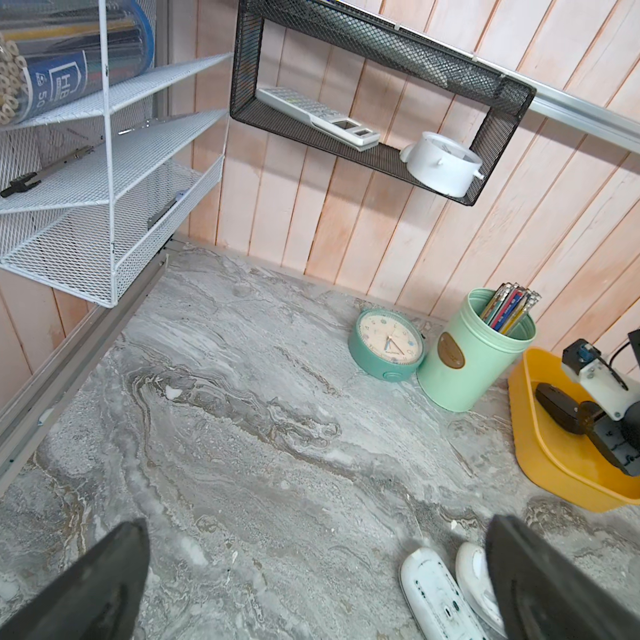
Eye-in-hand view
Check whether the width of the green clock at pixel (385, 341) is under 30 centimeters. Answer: Yes
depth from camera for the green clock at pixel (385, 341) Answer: About 57.4 centimeters.
